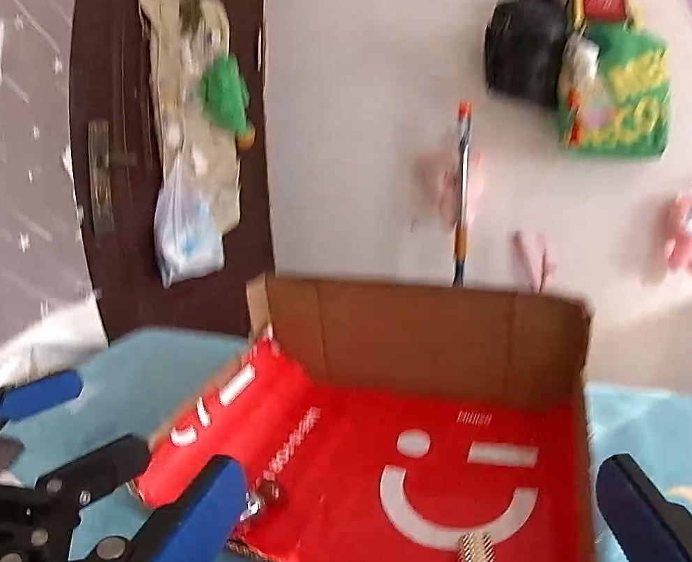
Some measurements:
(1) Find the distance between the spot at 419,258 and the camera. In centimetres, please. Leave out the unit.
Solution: 140.5
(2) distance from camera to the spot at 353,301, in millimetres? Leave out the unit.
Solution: 456
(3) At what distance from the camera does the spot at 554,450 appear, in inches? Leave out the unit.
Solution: 13.6
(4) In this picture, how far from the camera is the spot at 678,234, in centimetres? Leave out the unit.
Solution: 97.2
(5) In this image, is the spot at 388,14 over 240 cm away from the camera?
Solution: no
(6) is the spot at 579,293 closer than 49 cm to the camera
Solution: no
